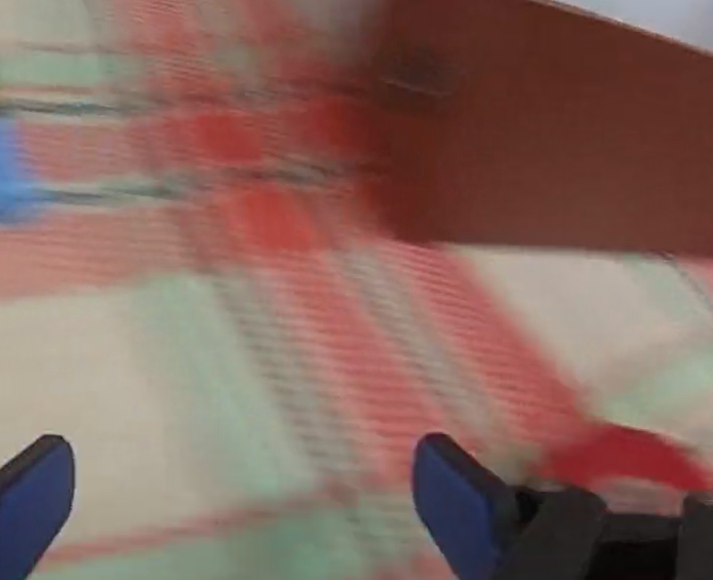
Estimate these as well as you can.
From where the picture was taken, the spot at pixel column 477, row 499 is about 11 cm away.
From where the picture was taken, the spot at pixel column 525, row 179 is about 26 cm away.
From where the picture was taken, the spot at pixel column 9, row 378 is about 19 cm away.
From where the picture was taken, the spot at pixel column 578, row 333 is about 27 cm away.
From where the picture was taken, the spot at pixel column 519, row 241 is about 29 cm away.
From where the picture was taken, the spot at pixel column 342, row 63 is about 34 cm away.
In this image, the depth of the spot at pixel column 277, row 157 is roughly 29 cm.
